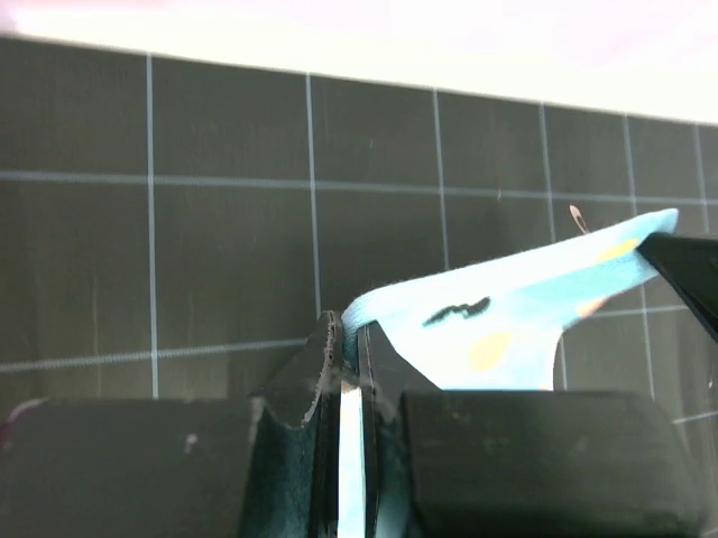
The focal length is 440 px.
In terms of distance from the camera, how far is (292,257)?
30.0 centimetres

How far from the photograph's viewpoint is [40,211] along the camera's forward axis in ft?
0.82

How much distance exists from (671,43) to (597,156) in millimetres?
100

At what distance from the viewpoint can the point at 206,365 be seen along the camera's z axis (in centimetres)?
27.5

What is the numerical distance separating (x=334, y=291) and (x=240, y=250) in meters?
0.07

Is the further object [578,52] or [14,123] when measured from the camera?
[578,52]

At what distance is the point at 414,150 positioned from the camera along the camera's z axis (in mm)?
340

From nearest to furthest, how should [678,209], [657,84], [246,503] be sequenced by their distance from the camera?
[246,503], [657,84], [678,209]

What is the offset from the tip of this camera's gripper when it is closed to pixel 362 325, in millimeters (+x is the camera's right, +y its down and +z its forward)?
(4, -2, -17)

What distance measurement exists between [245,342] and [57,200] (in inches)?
5.42

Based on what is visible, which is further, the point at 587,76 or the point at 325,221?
the point at 587,76

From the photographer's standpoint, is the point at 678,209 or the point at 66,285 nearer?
the point at 66,285

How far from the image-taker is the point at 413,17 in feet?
0.93

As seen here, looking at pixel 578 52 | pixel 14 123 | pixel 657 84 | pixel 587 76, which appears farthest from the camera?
pixel 657 84

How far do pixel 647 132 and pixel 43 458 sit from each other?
20.90 inches

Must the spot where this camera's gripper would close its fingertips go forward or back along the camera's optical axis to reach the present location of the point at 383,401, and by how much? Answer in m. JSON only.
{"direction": "back", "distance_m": 0.073}

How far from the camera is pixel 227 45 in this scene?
29.1 cm

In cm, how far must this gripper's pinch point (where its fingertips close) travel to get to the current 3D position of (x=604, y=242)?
15.3

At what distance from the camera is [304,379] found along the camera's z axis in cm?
9.0

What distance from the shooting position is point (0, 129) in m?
0.25

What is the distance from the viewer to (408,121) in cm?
34.0

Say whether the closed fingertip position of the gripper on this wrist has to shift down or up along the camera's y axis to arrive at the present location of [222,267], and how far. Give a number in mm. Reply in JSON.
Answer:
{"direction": "up", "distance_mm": 21}

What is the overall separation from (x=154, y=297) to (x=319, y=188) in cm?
12.9

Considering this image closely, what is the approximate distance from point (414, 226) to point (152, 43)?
0.21 metres

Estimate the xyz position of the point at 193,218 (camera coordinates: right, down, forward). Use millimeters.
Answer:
(-106, -34, 280)

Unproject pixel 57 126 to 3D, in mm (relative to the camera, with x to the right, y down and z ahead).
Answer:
(-179, -86, 257)

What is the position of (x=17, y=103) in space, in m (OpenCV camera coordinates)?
(-0.198, -0.097, 0.251)
